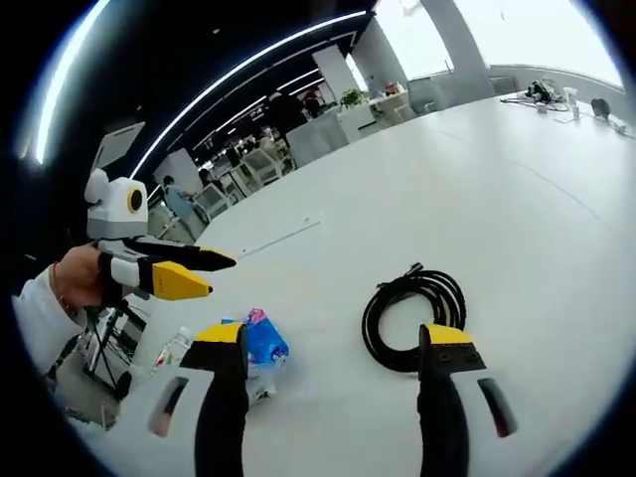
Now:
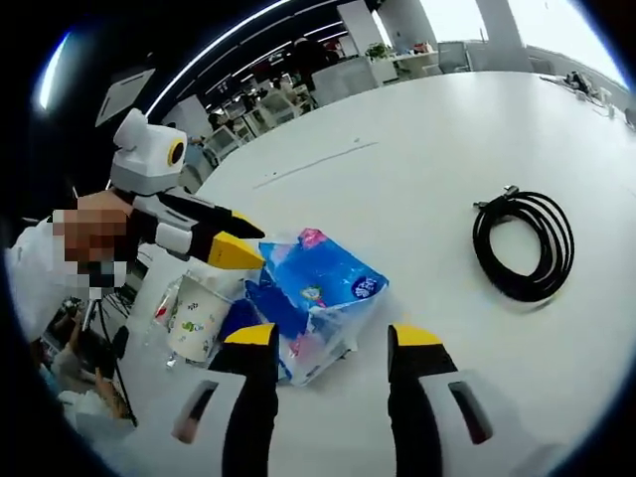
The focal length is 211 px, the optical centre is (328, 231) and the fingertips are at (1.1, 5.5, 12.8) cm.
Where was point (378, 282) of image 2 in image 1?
[285, 352]
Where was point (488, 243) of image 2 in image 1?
[377, 324]
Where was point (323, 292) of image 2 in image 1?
[256, 356]
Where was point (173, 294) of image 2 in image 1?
[169, 349]
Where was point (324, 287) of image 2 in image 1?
[257, 352]
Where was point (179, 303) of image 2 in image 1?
[172, 355]
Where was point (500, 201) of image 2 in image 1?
[401, 280]
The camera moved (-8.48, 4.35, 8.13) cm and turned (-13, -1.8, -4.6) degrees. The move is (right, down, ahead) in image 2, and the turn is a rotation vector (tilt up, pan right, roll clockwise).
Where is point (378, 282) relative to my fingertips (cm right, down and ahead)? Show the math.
Same point in image 1: (285, 352)
Lens distortion: too large to triangulate
Estimated depth: about 14.5 cm
Right of the camera: about 3.6 cm
Down from the camera: about 3.7 cm
From the fingertips = (right, down, depth) - fingertips = (3.6, 3.7, 14.5) - (1.1, 5.5, 12.8) = (2.5, -1.8, 1.7) cm
Between the fingers? no
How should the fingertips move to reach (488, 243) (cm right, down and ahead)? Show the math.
Same point in image 1: (377, 324)
Lens distortion: too large to triangulate
Estimated depth: about 13.8 cm
Right of the camera: about 13.3 cm
Down from the camera: about 1.0 cm
From the fingertips = (right, down, depth) - fingertips = (13.3, 1.0, 13.8) - (1.1, 5.5, 12.8) = (12.2, -4.5, 1.0) cm
Between the fingers? no
